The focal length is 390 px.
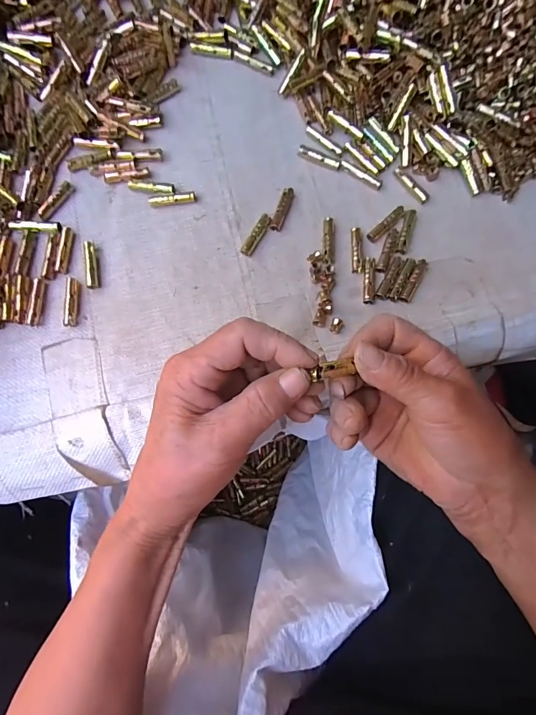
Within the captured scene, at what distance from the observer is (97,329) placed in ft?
1.033

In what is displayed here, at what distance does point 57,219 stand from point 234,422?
265mm

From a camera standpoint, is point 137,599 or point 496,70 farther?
point 496,70

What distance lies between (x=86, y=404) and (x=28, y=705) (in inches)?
6.95

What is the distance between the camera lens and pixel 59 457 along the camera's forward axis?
291 mm

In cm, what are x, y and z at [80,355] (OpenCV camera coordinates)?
(-14.9, -0.1, 30.8)

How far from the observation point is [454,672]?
29.1cm

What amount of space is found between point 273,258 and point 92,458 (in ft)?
0.707

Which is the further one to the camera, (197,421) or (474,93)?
(474,93)

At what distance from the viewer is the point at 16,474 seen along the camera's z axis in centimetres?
29.0

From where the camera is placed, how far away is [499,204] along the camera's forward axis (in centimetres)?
34.1

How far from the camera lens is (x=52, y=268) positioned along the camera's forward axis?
0.320m

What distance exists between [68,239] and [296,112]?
0.771 ft

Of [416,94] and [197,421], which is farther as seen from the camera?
[416,94]

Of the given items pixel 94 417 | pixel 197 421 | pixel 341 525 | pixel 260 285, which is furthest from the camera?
pixel 341 525

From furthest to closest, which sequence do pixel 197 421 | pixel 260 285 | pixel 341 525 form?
pixel 341 525 → pixel 260 285 → pixel 197 421

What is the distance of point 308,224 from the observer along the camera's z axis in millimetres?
338

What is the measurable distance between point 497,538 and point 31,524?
0.342 meters

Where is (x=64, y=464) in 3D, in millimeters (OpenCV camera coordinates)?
(-154, 81, 292)

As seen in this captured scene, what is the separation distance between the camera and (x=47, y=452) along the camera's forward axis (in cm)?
28.9

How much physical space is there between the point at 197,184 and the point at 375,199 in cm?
15.6

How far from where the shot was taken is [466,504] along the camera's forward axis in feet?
0.731

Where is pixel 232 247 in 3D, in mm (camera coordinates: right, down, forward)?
(-31, -94, 332)
